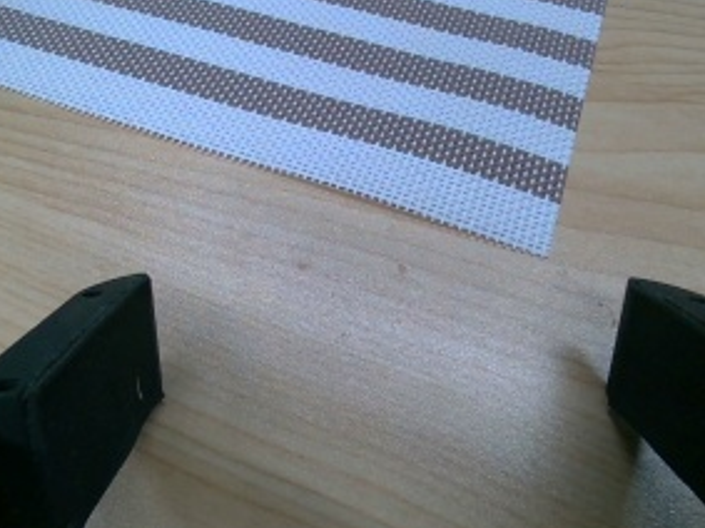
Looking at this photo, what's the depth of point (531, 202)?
approx. 0.122 m

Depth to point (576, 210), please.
approx. 0.122 m

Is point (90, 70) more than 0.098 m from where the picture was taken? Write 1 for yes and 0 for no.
1

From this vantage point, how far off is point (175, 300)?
approx. 0.109 m

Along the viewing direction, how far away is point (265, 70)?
approx. 0.140 m

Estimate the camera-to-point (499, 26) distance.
approx. 0.150 m

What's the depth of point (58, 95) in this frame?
approx. 0.134 m

